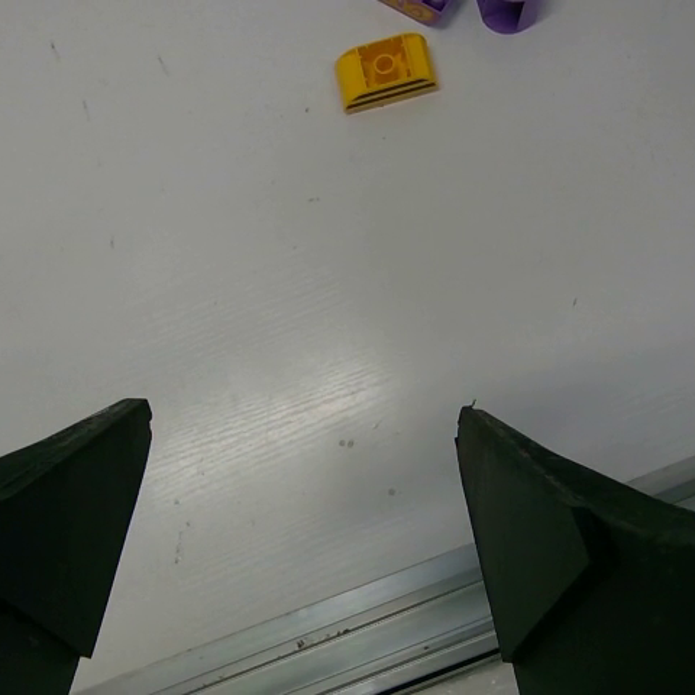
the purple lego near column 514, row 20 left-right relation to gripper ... right
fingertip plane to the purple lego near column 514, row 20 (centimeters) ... 31
